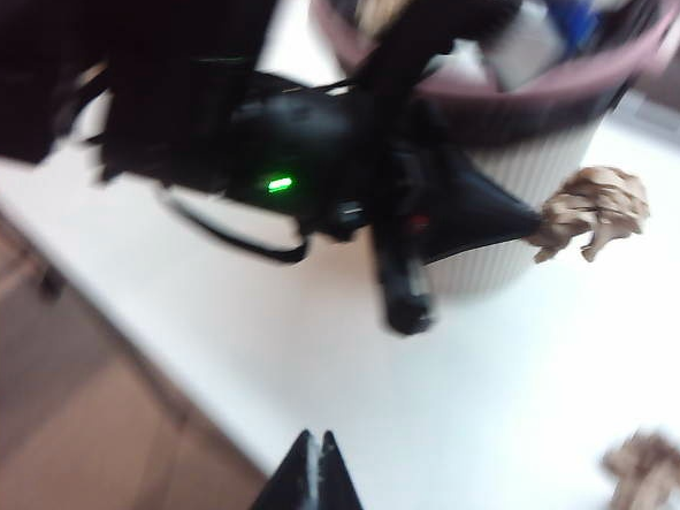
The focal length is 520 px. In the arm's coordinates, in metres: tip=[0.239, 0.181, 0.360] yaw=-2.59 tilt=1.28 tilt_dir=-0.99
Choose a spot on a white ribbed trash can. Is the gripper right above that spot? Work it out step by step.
White ribbed trash can: pixel (528, 153)
Spot straight below the gripper: below the image
Error right in the image: about 0.101 m
Error up in the image: about 0.236 m
Image right, in the arm's axes = (cos(yaw), sin(yaw)) = (cos(-2.59), sin(-2.59)) = (-0.852, -0.524)
Image up, in the arm's axes = (-sin(yaw), cos(yaw)) = (0.524, -0.852)
Move = error right * image right + error up * image up = 0.101 * (-0.852, -0.524) + 0.236 * (0.524, -0.852) = (0.038, -0.254) m
New position = tip + move = (0.239, 0.181) + (0.038, -0.254) = (0.277, -0.073) m
Length of the move = sqrt(0.038^2 + (-0.254)^2) = 0.257 m
Lined up (within 0.02 m)? 0.257 >= 0.02, so no
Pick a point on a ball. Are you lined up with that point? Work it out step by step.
Ball: pixel (595, 208)
Spot straight below the gripper: below the image
Error right in the image: about 0.116 m
Error up in the image: about 0.155 m
Image right, in the arm's axes = (cos(yaw), sin(yaw)) = (cos(-2.59), sin(-2.59)) = (-0.852, -0.524)
Image up, in the arm's axes = (-sin(yaw), cos(yaw)) = (0.524, -0.852)
Move = error right * image right + error up * image up = 0.116 * (-0.852, -0.524) + 0.155 * (0.524, -0.852) = (-0.018, -0.193) m
New position = tip + move = (0.239, 0.181) + (-0.018, -0.193) = (0.221, -0.012) m
Length of the move = sqrt((-0.018)^2 + (-0.193)^2) = 0.194 m
Lined up (within 0.02 m)? 0.194 >= 0.02, so no
